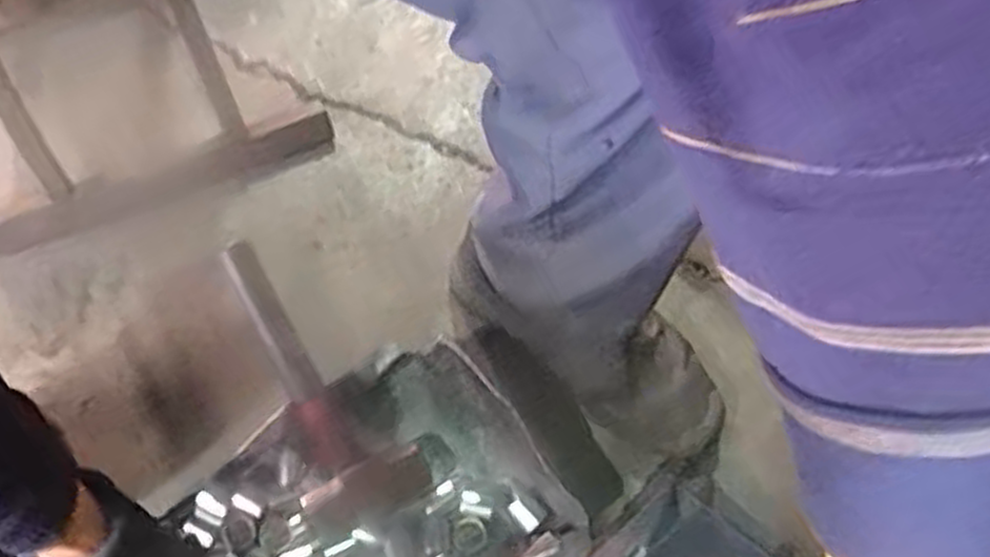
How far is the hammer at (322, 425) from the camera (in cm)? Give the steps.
Edges: (222, 254), (420, 498)
Physical size parallel to the image plane ≈ 26.2 cm
Size in pixels = √((420 − 222)² + (498 − 254)²) = 314 px
Focal length ≈ 840 px
Distance = focal length × physical size / size in pixels = 840 × 26.2 / 314 = 70.1 cm
